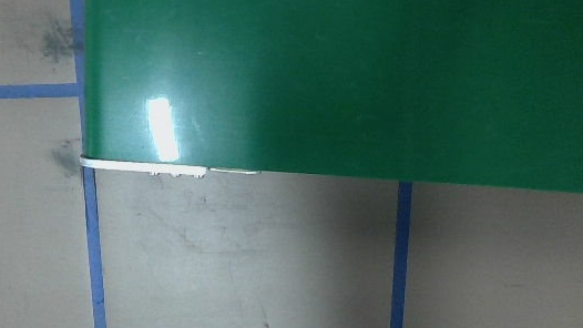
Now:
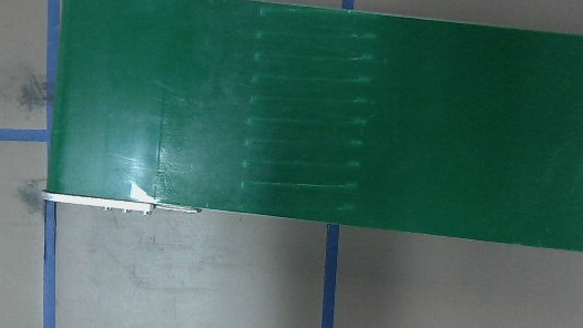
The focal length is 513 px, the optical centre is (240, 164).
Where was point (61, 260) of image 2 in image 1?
[105, 226]
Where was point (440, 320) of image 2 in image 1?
[526, 276]
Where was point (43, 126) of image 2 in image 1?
[73, 80]
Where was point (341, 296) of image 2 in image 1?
[415, 254]
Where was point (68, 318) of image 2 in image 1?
[117, 286]
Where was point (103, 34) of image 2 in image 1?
out of view
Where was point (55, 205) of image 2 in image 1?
[94, 167]
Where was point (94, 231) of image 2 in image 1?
[138, 193]
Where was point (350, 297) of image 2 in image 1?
[425, 254]
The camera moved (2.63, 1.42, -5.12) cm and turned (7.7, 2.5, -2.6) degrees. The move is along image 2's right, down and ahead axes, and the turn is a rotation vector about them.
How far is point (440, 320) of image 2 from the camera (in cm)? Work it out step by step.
Same point in image 1: (526, 276)
Lens distortion: small
Without the rotation = (526, 276) rotated by (-7.7, -2.5, 2.6) degrees = (501, 360)
Disparity in x = 501 − 440 = 61 px
Pixels from centre = 501 − 240 = 261 px
Depth = (focal length × move right − pixels from centre × move ahead) ÷ disparity = (513 × 2.63 − 261 × (-5.12)) ÷ 61 = (1349.19 − (-1336.32)) ÷ 61 = 2685.51 ÷ 61 = 44.0 cm
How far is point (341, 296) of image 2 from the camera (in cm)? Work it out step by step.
Same point in image 1: (415, 254)
Lens distortion: small
Without the rotation = (415, 254) rotated by (-7.7, -2.5, 2.6) degrees = (390, 333)
Disparity in x = 390 − 341 = 49 px
Pixels from centre = 390 − 240 = 150 px
Depth = (focal length × move right − pixels from centre × move ahead) ÷ disparity = (513 × 2.63 − 150 × (-5.12)) ÷ 49 = (1349.19 − (-768)) ÷ 49 = 2117.19 ÷ 49 = 43.2 cm
